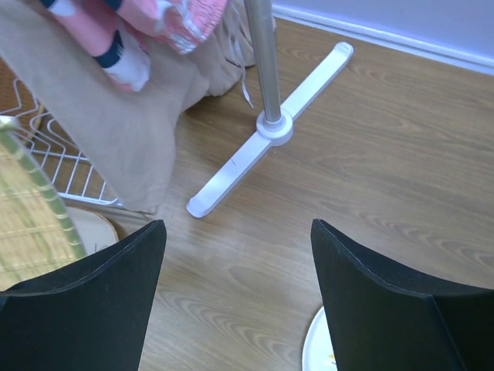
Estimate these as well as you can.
claw tip to the woven plate at (40,241) distance: 194 millimetres
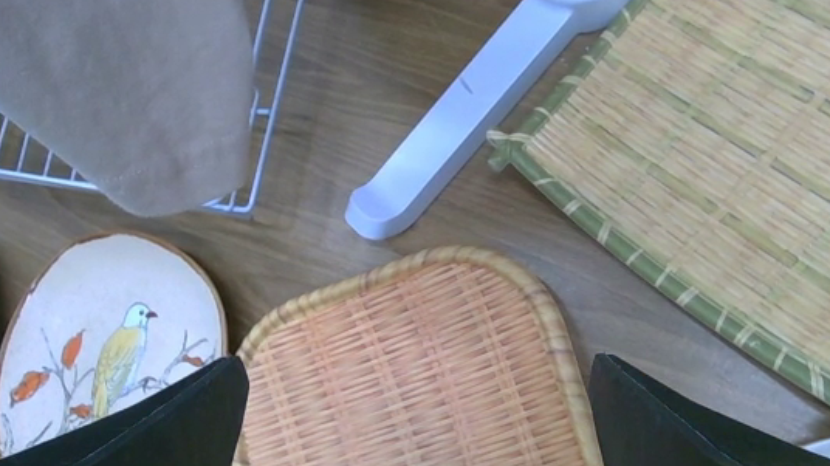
claw tip to the bird plate at (123,316) distance: 329 millimetres
